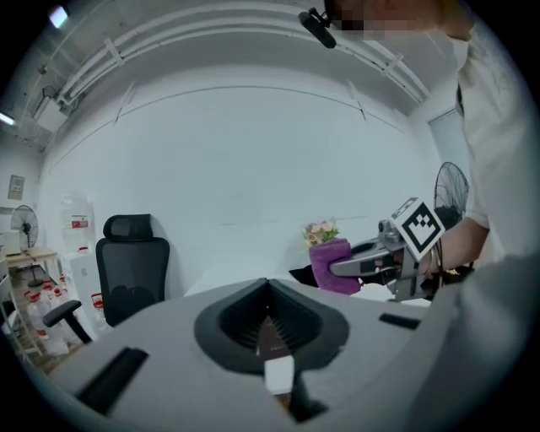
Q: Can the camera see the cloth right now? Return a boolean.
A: True
